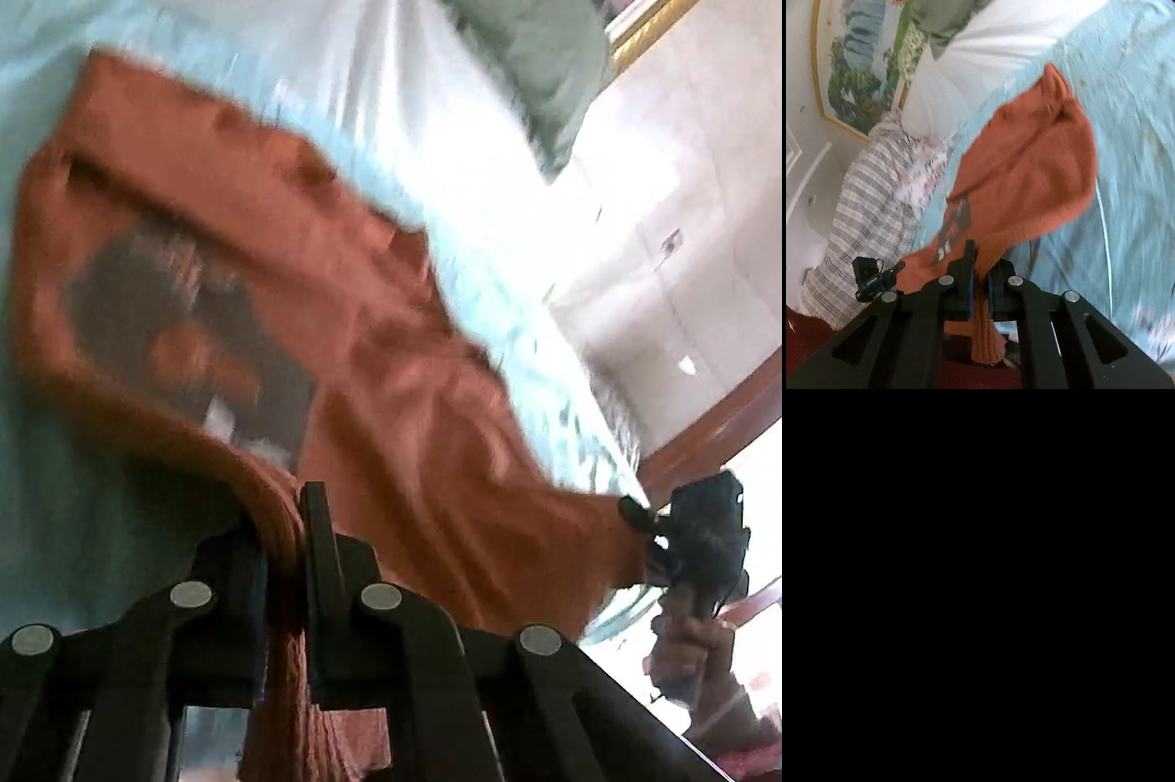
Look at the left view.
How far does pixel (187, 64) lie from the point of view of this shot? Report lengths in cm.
Around 45.6 centimeters
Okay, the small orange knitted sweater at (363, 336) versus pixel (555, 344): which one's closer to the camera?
The small orange knitted sweater at (363, 336)
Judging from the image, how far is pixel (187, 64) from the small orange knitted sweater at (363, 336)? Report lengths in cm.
Around 36.8 centimeters
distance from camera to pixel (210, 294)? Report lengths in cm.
Around 29.5 centimeters
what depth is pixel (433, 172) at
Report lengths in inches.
Around 33.8 inches
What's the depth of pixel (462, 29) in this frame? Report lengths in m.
Around 0.690 meters
